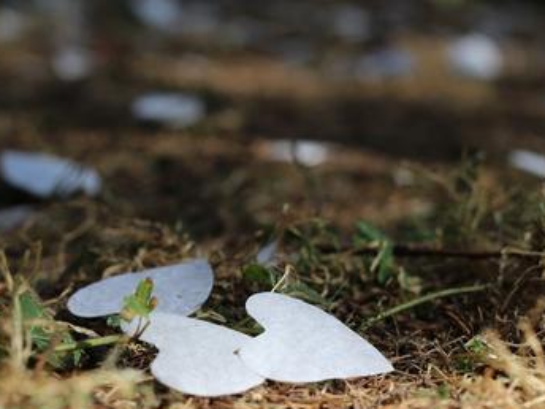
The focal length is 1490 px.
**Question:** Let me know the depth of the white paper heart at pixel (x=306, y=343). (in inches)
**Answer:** about 14.4 inches

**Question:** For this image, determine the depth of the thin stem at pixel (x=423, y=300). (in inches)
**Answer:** about 15.7 inches

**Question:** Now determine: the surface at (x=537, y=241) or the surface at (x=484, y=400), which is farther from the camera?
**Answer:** the surface at (x=537, y=241)

